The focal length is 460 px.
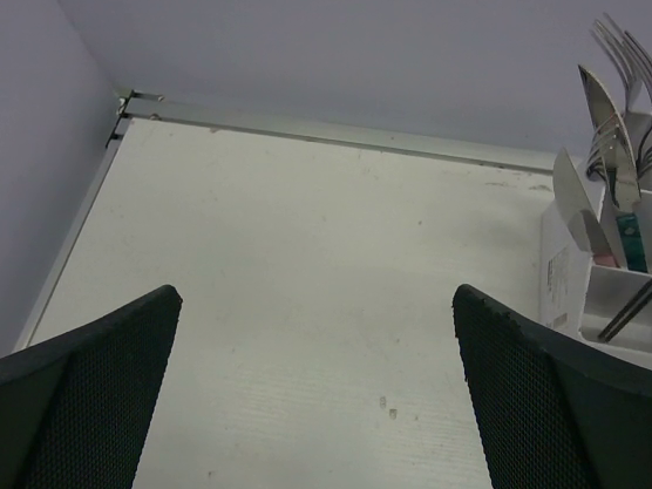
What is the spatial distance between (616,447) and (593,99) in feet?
0.85

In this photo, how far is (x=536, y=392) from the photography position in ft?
0.28

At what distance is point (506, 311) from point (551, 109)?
37.4cm

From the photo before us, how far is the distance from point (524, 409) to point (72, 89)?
0.51m

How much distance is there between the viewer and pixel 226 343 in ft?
1.25

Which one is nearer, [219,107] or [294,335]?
[294,335]

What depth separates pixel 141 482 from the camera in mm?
339

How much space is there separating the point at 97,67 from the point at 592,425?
552mm

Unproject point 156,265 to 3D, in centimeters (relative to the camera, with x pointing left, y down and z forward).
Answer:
(15.2, 1.9, 41.3)

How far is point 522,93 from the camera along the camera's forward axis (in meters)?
0.41

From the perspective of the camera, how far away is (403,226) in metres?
0.42

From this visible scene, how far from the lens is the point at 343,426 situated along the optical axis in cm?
35.0

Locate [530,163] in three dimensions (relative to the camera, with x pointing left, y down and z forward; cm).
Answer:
(-20.8, -8.2, 45.8)

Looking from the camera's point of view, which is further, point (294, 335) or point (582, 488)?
point (294, 335)

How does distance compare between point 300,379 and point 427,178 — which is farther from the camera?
point 427,178

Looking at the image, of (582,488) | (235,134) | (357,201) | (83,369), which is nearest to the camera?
(582,488)

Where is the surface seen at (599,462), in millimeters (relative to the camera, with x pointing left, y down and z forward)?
(-39, 31, 64)

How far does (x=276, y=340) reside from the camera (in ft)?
1.25

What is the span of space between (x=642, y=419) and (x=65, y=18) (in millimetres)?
531

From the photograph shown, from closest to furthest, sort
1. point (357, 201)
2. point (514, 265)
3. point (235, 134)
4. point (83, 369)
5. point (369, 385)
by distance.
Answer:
point (83, 369) < point (369, 385) < point (514, 265) < point (357, 201) < point (235, 134)

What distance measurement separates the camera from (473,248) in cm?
40.8

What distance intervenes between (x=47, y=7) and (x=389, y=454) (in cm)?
48.2

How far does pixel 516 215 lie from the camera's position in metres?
0.42
